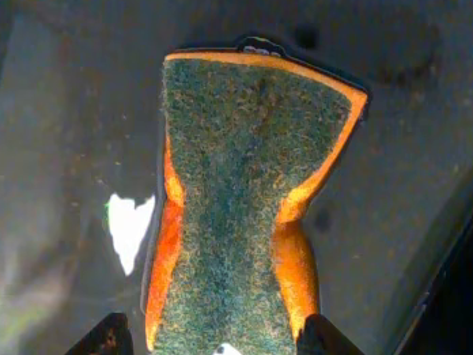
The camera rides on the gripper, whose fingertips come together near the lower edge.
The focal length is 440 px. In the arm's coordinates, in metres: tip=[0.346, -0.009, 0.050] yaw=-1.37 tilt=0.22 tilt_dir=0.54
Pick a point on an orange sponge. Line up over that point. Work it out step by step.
Orange sponge: at (238, 201)
Where the gripper would land: (218, 278)
Gap right in the image ≈ 0.005 m
Gap up in the image ≈ 0.023 m
Image right, in the arm's axes = (cos(yaw), sin(yaw)) = (cos(-1.37), sin(-1.37)) = (0.199, -0.980)
Image up, in the arm's axes = (-sin(yaw), cos(yaw)) = (0.980, 0.199)
Move = gap right × image right + gap up × image up = 0.005 × (0.199, -0.980) + 0.023 × (0.980, 0.199) = (0.024, 0.000) m
New position = tip + move = (0.346, -0.009) + (0.024, 0.000) = (0.370, -0.009) m
Length of the move = √(0.024² + 0.000²) = 0.024 m
Lined up to begin with (within 0.02 m)? 0.024 ≥ 0.02, so no
